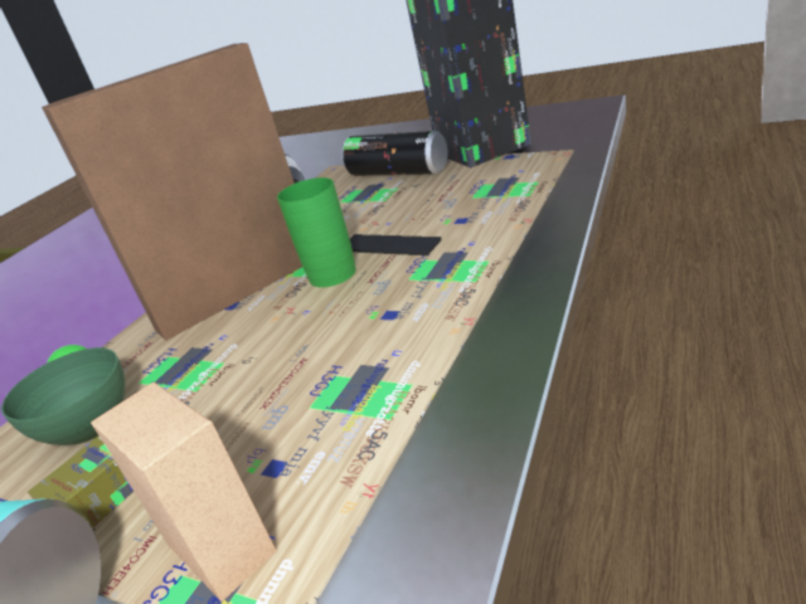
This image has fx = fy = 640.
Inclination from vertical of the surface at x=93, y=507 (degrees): 0
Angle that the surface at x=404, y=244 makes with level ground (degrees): 1
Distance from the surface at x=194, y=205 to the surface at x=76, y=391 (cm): 18.6
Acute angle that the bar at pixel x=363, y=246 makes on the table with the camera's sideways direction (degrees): 29
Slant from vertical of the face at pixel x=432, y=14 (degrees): 0
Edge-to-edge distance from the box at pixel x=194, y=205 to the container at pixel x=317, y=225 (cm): 1.9
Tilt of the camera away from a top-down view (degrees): 60
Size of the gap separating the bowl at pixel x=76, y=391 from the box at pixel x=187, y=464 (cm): 12.8
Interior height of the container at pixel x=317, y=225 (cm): 8.8
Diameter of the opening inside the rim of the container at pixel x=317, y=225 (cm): 5.1
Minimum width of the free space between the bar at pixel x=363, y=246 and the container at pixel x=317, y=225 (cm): 2.1
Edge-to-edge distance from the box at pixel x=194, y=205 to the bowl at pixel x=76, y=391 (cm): 7.1
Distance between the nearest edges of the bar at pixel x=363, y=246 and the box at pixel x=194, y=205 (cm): 2.2
